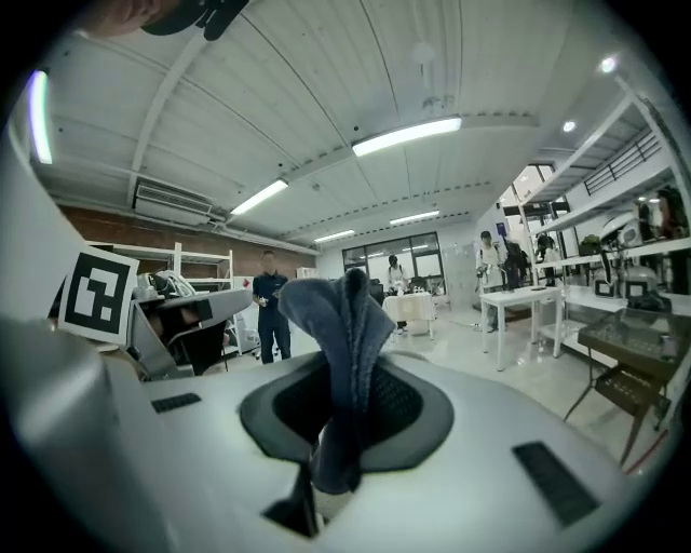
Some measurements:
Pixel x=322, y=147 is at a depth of 179.4 centimeters.
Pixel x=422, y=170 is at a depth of 241.1 centimeters.
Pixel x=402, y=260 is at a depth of 518.5 centimeters.
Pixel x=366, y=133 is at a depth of 162.6 centimeters.
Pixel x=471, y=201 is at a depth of 352.0 centimeters.
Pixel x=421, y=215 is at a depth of 351.0 centimeters.
